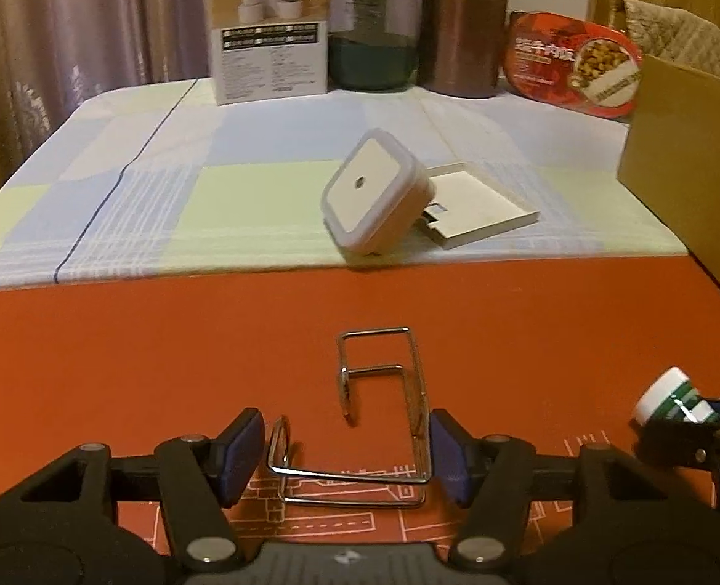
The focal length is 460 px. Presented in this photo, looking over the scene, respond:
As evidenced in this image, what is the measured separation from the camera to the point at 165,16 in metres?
1.067

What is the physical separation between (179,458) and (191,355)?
127 millimetres

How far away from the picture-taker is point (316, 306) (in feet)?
0.782

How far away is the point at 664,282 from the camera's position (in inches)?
10.58

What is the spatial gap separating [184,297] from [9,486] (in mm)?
137

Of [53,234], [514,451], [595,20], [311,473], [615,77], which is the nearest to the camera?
[514,451]

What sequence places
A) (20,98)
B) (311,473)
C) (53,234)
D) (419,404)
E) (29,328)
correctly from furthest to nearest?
(20,98), (53,234), (29,328), (419,404), (311,473)

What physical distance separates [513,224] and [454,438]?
0.218 metres

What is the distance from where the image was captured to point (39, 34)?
103.4 centimetres

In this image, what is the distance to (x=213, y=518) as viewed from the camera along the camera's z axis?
0.068m

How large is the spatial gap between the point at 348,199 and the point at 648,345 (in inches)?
7.56

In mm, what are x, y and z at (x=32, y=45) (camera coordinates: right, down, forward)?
(-1040, -808, 1045)

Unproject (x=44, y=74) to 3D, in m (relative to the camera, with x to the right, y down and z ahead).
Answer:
(-1.023, -0.726, 1.130)

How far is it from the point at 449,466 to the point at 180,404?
126 millimetres

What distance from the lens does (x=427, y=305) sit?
243mm

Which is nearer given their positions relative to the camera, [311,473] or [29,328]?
[311,473]

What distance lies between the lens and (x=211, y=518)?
6.8 cm

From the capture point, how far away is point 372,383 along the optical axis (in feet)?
0.661

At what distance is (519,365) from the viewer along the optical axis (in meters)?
0.212

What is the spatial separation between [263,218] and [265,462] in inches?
6.97

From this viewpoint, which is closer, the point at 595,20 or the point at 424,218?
the point at 424,218

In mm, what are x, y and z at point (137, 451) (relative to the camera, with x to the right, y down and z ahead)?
(-91, 64, 166)

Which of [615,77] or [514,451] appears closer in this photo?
[514,451]
